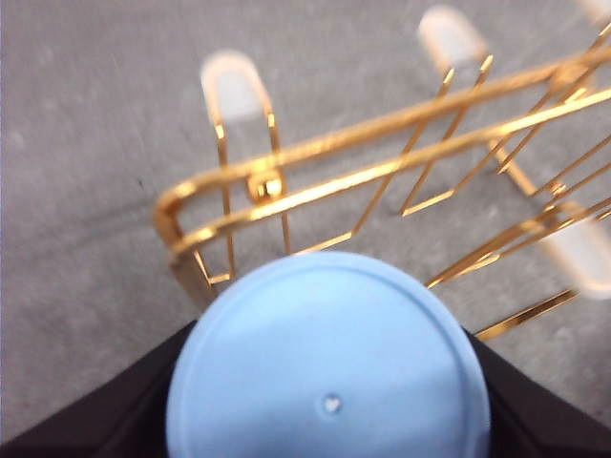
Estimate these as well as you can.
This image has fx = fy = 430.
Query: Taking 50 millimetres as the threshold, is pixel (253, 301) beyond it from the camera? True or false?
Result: True
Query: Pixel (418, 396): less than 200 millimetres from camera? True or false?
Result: True
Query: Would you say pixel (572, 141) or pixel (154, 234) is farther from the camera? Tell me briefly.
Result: Farther: pixel (572, 141)
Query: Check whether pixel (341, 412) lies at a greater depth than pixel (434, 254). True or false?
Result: False
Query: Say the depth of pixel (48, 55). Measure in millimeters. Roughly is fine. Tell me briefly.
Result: Depth: 319 millimetres.
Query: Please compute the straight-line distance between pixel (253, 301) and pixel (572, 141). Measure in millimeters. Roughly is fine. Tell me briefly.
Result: About 334 millimetres.
